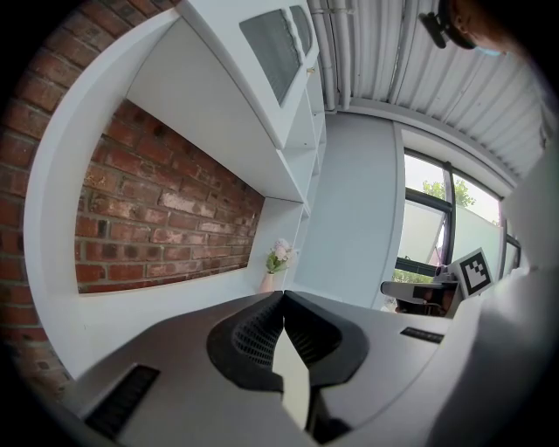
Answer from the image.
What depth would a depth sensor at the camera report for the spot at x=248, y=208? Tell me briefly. 0.764 meters.
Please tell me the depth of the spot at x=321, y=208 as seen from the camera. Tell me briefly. Looks like 1.212 meters.
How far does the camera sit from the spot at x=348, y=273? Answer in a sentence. It's roughly 1.060 meters from the lens.
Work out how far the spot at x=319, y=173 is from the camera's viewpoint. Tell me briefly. About 0.953 meters.
